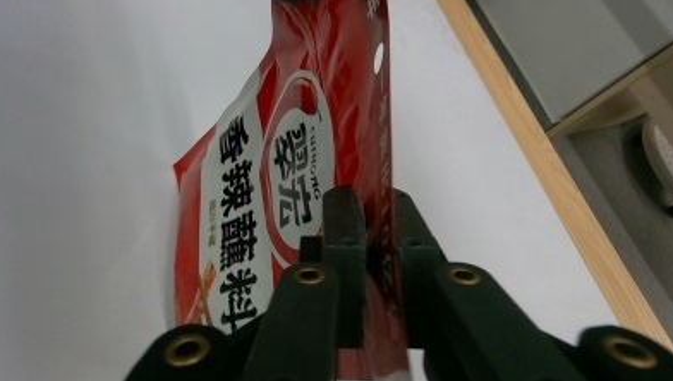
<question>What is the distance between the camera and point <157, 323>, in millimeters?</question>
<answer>Roughly 234 mm from the viewpoint.</answer>
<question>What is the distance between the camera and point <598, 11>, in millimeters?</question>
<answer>Roughly 1197 mm from the viewpoint.</answer>
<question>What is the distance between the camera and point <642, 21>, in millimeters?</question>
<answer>Roughly 1112 mm from the viewpoint.</answer>
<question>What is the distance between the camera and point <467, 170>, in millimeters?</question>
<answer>Roughly 389 mm from the viewpoint.</answer>
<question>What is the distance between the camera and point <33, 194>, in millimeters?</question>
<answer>Roughly 243 mm from the viewpoint.</answer>
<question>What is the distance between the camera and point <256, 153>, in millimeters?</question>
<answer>Roughly 177 mm from the viewpoint.</answer>
